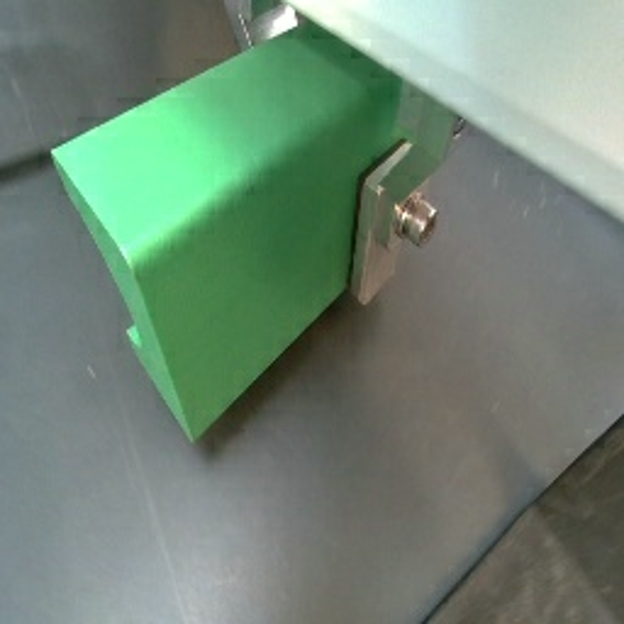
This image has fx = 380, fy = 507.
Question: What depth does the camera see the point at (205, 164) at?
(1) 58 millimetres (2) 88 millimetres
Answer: (2) 88 millimetres

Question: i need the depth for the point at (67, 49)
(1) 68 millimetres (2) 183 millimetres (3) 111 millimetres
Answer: (2) 183 millimetres

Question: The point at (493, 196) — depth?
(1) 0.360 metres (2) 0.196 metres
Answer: (2) 0.196 metres

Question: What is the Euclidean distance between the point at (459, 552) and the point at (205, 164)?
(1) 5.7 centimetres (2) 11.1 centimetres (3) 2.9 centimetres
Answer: (2) 11.1 centimetres

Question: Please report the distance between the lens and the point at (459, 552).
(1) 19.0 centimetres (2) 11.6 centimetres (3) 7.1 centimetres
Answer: (2) 11.6 centimetres

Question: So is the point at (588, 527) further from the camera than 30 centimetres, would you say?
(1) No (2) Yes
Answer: (1) No

